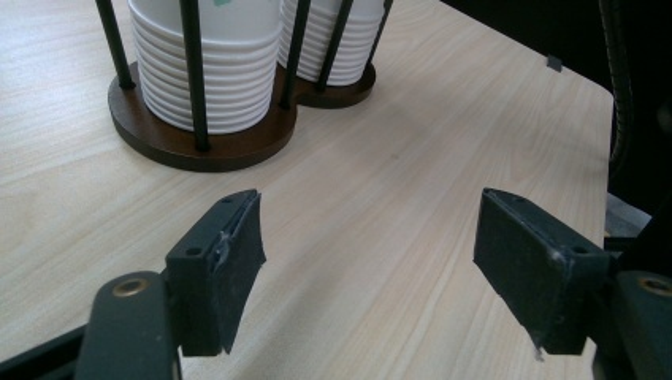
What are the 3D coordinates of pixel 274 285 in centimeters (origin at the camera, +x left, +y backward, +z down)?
(2.8, -15.5, 4.3)

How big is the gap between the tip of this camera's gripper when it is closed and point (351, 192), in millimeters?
94

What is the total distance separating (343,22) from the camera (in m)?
0.21

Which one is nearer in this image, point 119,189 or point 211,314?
point 211,314

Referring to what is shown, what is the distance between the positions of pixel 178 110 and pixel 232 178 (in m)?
0.04

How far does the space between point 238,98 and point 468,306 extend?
0.16 m

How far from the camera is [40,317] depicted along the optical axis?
12.3cm

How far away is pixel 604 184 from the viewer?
299 mm

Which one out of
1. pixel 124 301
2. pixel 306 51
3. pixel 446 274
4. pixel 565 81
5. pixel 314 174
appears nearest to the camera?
pixel 124 301

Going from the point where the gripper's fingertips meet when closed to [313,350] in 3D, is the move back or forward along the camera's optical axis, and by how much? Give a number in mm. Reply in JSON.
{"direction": "forward", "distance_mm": 28}

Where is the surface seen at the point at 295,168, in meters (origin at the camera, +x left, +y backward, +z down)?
(0.025, -0.207, -0.013)

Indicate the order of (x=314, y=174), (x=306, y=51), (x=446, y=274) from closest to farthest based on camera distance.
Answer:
(x=446, y=274) → (x=314, y=174) → (x=306, y=51)

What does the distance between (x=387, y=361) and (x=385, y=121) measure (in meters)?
0.18

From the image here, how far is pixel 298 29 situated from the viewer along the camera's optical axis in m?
0.19

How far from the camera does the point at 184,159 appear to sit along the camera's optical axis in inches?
6.96

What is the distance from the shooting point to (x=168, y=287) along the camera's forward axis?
2.64 inches

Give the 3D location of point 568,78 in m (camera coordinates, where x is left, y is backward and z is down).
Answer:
(-0.313, -0.461, -0.152)

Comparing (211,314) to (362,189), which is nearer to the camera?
(211,314)

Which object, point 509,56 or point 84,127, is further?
point 509,56

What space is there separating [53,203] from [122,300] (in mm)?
126

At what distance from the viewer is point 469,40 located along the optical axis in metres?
0.45

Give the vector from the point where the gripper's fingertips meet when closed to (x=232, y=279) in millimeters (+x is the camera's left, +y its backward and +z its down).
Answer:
(33, 36, 13)

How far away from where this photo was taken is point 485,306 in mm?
179

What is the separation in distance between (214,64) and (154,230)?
81 mm

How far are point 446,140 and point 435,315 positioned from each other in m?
0.15

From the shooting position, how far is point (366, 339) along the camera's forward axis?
5.91 inches

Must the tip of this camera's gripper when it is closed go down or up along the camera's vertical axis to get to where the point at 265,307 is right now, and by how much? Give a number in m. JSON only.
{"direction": "down", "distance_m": 0.043}
